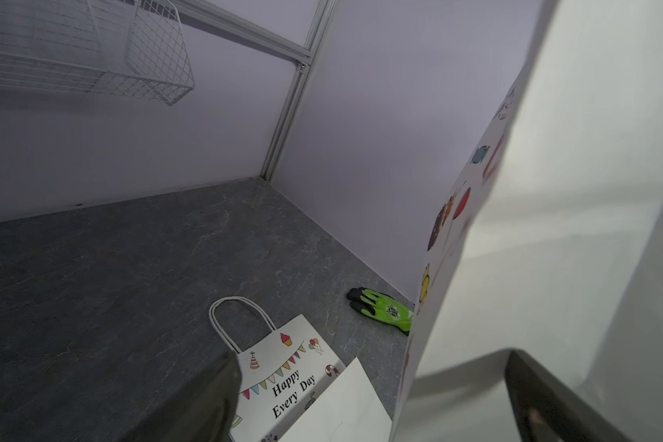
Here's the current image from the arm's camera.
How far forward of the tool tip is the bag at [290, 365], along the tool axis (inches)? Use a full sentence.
Along the gripper's pointing direction, the bag at [290, 365] lies ahead of the fingertips by 9.6 in.

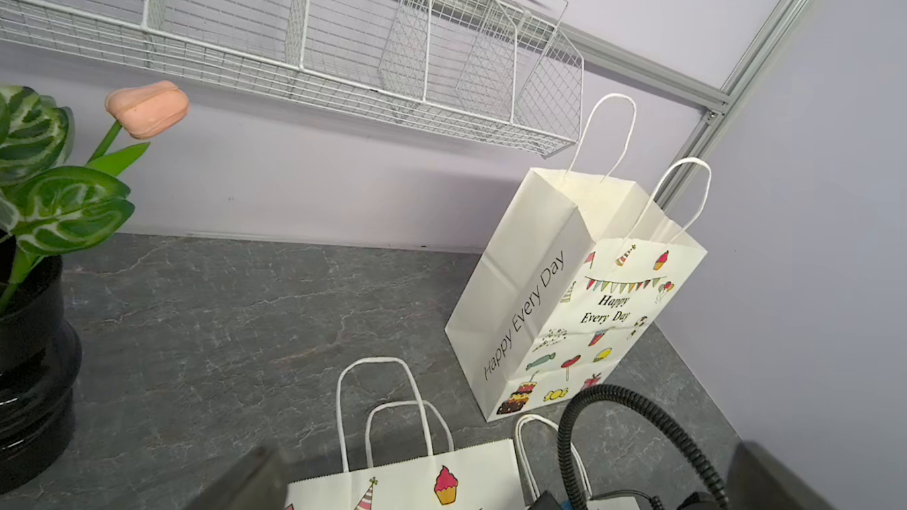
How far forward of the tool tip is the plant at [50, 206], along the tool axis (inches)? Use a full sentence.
Along the gripper's pointing direction, the plant at [50, 206] lies ahead of the fingertips by 6.7 in.

